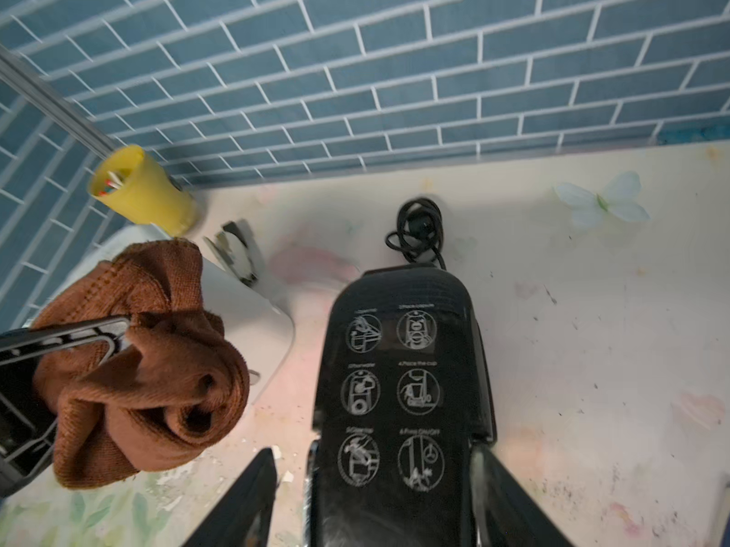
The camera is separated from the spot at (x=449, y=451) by 15cm.
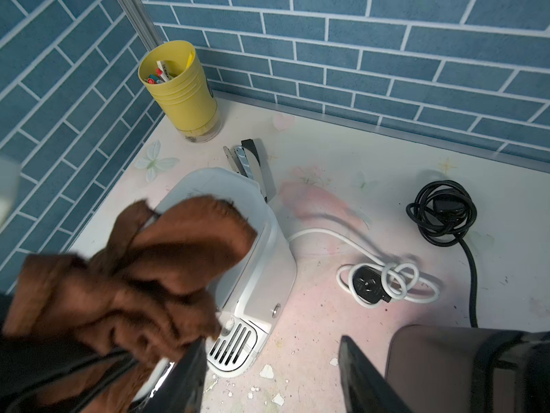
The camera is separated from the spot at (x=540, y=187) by 41cm.
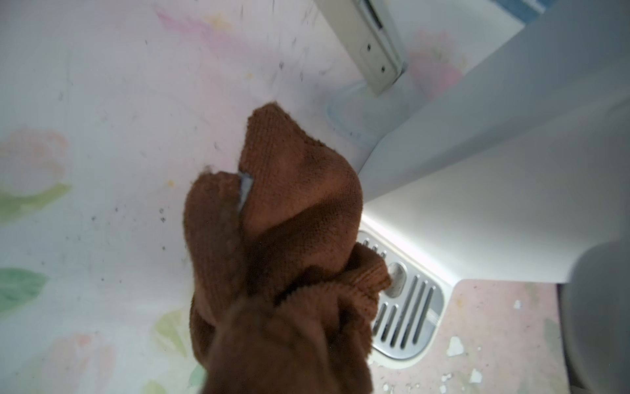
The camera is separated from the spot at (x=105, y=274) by 14cm.
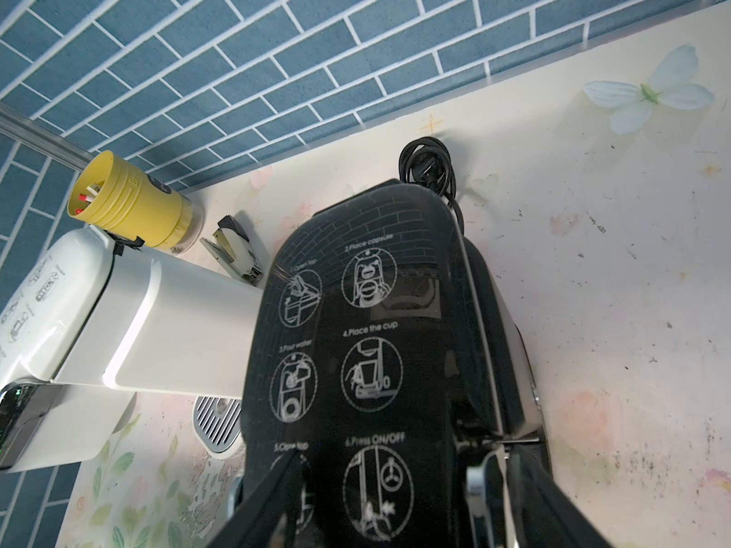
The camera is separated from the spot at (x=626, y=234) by 28cm.
